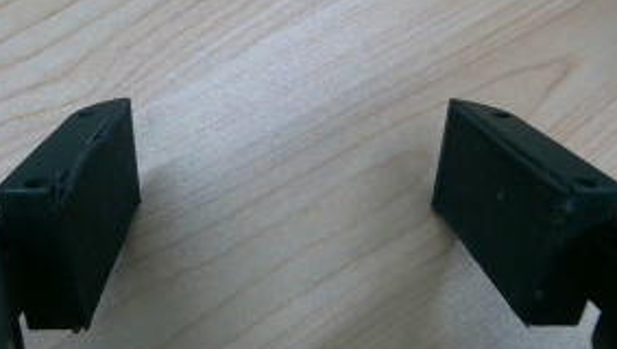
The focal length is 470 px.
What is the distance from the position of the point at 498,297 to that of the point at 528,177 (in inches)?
1.45

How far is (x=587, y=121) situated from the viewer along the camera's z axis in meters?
0.122

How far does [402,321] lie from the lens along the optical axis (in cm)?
9.8

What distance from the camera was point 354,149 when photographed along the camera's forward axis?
112mm

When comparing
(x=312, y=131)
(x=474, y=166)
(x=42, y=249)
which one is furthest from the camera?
(x=312, y=131)

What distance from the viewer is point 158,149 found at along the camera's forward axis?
0.347 feet

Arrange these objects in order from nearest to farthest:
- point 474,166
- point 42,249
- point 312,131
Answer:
point 42,249 → point 474,166 → point 312,131

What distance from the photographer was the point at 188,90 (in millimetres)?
113

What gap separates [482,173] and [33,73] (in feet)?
0.342

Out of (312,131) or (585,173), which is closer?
(585,173)

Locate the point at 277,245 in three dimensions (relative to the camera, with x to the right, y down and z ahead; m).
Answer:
(-0.007, 0.015, 0.101)

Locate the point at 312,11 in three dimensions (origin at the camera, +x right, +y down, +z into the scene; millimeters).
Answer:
(1, -44, 126)

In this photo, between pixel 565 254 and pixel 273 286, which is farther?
pixel 273 286

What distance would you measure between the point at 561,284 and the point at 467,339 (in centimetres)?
2.9

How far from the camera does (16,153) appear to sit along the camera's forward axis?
102mm

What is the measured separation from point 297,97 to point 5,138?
6.9cm

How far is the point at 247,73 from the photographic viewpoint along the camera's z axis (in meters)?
0.116

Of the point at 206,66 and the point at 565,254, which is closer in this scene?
the point at 565,254

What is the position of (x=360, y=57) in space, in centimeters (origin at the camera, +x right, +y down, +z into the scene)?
(1.3, -3.0, 12.2)

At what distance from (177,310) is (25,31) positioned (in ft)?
0.270

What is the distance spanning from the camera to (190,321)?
3.66 inches

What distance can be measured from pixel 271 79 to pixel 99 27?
1.88 inches

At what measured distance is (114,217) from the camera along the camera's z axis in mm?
80
